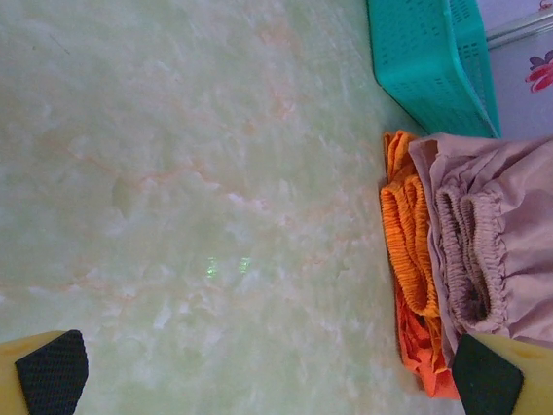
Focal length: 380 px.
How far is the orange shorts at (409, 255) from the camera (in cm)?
46.9
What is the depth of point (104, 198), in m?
0.182
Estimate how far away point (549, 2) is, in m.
0.680
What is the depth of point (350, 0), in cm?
48.1
